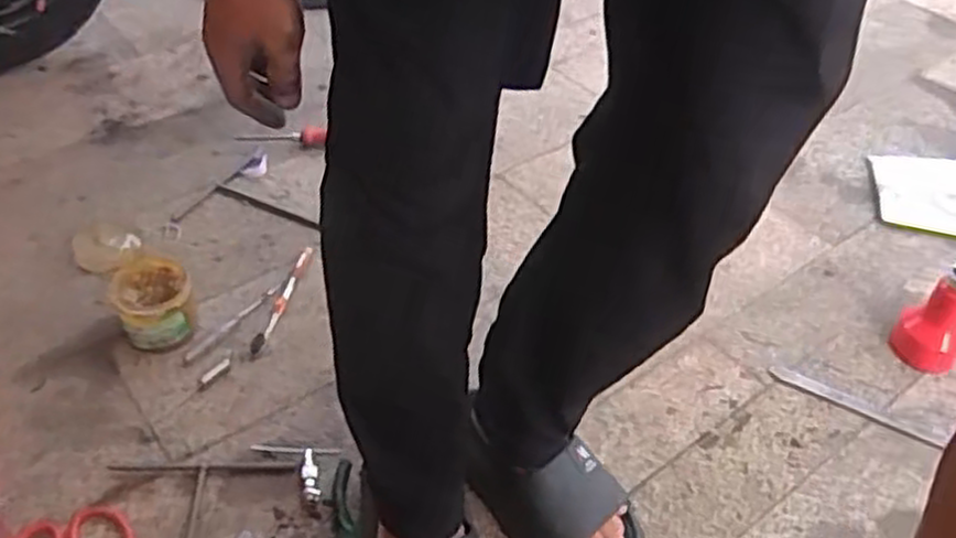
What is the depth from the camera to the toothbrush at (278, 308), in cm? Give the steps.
Opposite edges: (310, 247), (251, 356)
Actual span across the view ≈ 15.4 cm
Span in pixels = sqrt((310 - 251)^2 + (356 - 247)^2) = 124 px
Focal length ≈ 820 px
Distance = focal length * actual span / span in pixels = 820 * 15.4 / 124 = 101.8 cm
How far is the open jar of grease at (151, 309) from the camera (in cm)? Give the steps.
Opposite edges: (151, 254), (151, 351)
Actual span across the view ≈ 11.2 cm
Span in pixels = 351 - 254 = 97 px
Distance = focal length * actual span / span in pixels = 820 * 11.2 / 97 = 94.7 cm
